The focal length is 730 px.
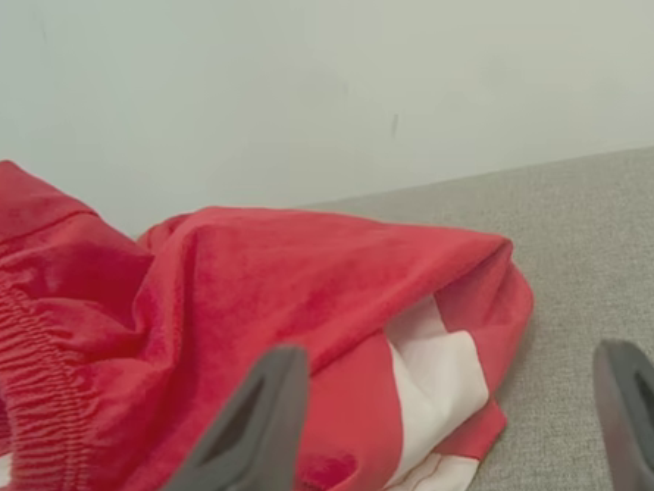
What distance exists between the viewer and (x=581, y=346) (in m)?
0.254

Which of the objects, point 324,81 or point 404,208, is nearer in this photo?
point 404,208

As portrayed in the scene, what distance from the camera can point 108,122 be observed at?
70.1 cm

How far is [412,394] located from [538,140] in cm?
44.9

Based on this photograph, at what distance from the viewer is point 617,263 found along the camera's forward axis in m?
0.299

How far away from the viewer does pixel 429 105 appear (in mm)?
625

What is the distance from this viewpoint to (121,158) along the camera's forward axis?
71.3 cm

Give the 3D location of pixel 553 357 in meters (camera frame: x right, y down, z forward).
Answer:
(0.082, 0.040, 0.253)

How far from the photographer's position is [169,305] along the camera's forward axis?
9.25 inches

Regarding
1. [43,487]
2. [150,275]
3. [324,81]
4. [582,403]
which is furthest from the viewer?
[324,81]

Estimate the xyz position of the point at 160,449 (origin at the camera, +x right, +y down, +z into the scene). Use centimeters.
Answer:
(-4.8, 6.0, 21.9)

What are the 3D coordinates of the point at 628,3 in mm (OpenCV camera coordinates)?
(232, -189, 552)

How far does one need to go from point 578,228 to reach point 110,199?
503 mm

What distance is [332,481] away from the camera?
0.681ft

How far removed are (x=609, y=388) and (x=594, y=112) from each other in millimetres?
545

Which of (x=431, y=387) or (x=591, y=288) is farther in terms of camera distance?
(x=591, y=288)

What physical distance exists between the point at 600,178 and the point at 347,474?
267 mm

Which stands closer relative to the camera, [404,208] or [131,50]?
[404,208]

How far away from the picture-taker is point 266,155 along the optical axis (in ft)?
2.227

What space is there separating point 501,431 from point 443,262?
2.45 inches

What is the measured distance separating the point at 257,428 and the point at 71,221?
181 mm

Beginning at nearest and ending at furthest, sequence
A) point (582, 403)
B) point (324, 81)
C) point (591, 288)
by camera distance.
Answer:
point (582, 403)
point (591, 288)
point (324, 81)

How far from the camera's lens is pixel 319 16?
2.028ft
